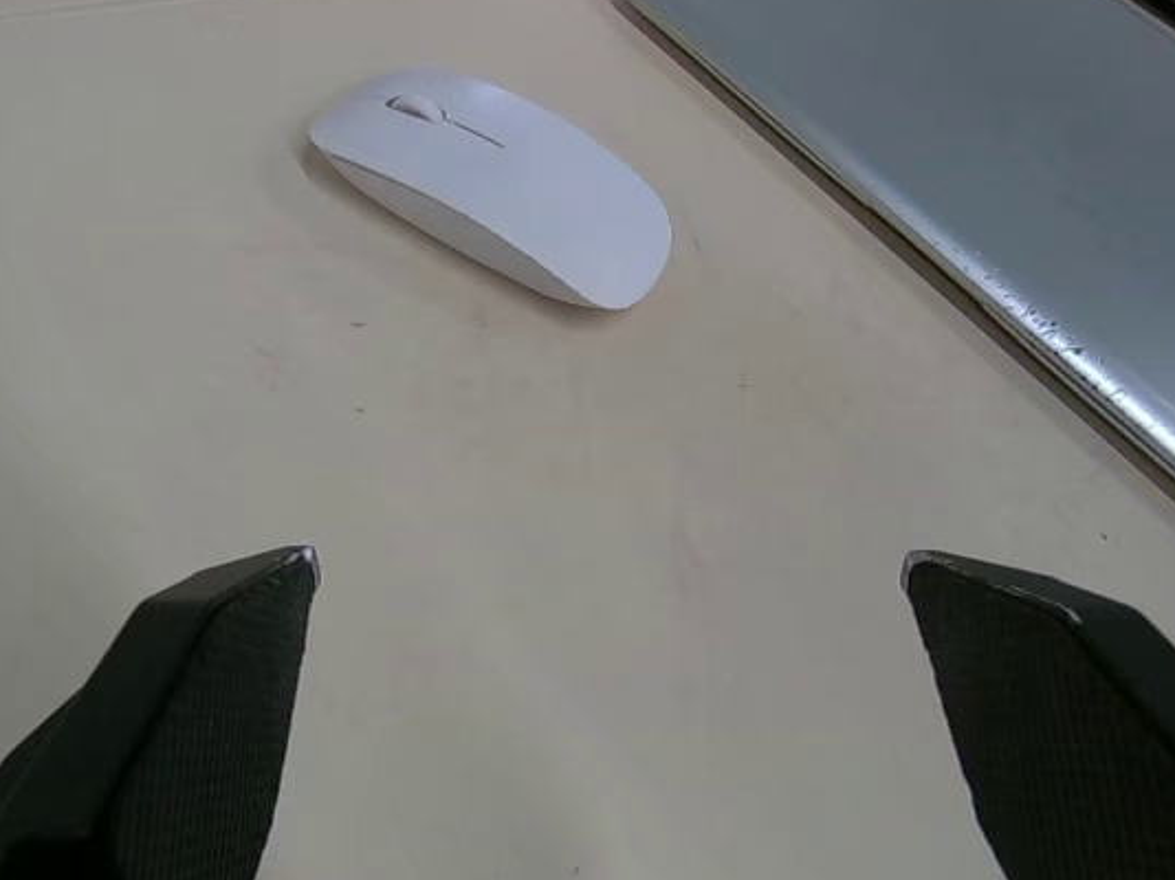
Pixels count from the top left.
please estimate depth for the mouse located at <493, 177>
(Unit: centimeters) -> approximately 25.3 cm
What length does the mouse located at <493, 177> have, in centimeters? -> approximately 11.0 cm
